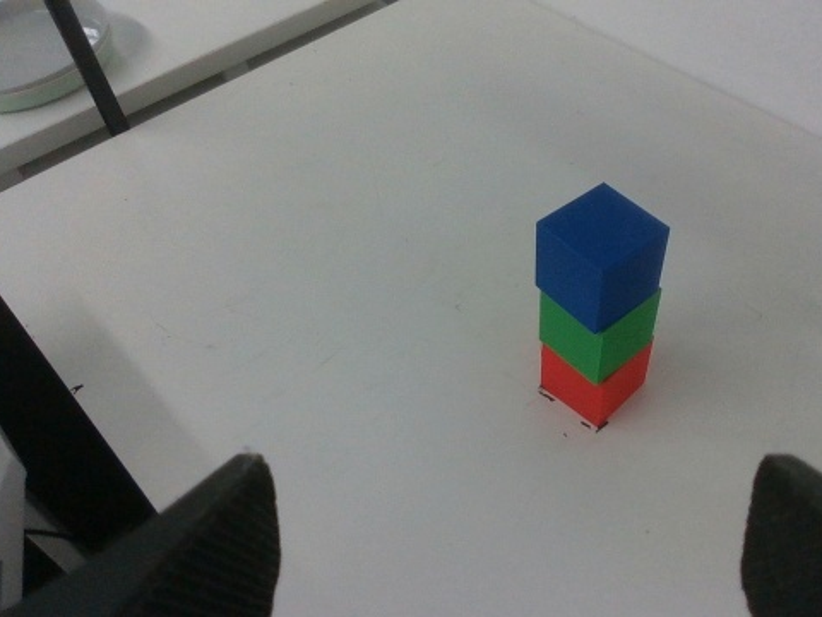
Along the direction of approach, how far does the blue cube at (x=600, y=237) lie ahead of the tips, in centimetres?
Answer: 28.8 centimetres
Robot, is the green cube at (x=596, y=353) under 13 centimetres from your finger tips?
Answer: no
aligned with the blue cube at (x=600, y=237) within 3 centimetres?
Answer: no
